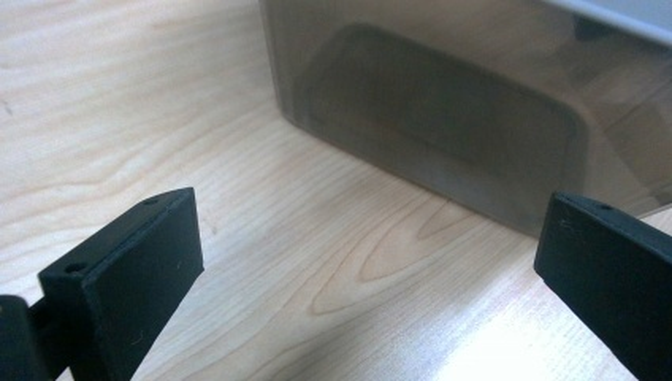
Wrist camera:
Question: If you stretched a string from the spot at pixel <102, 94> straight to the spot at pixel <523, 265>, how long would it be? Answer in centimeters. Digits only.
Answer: 26.0

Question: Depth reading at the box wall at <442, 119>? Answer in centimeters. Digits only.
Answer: 15.4

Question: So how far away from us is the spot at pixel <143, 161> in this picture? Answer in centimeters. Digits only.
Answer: 18.6

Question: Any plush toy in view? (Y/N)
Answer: N

